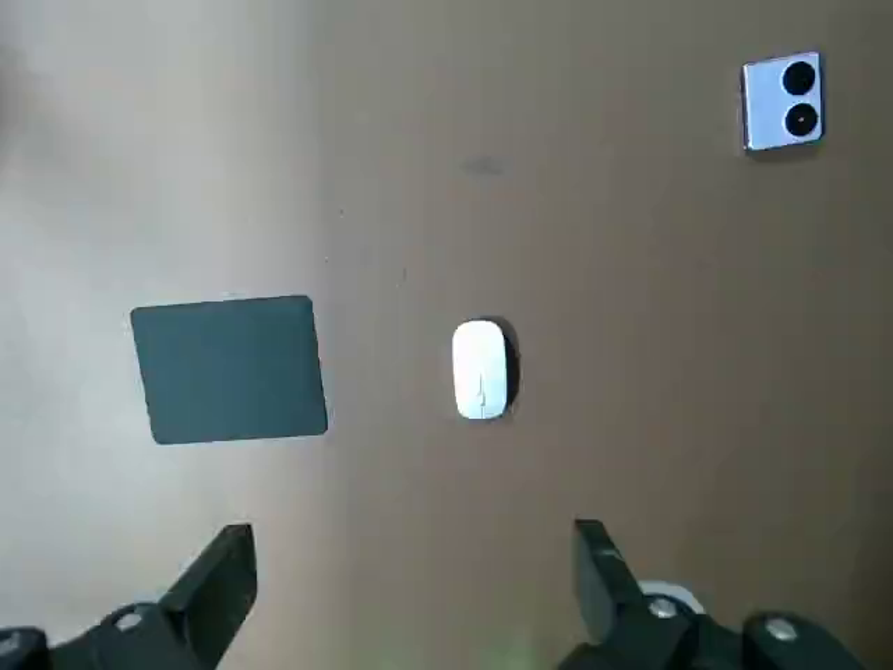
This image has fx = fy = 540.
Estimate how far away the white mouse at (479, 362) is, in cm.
60.5
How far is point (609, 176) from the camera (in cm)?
56.9
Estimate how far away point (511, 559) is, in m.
0.657
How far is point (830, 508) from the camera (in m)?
0.637
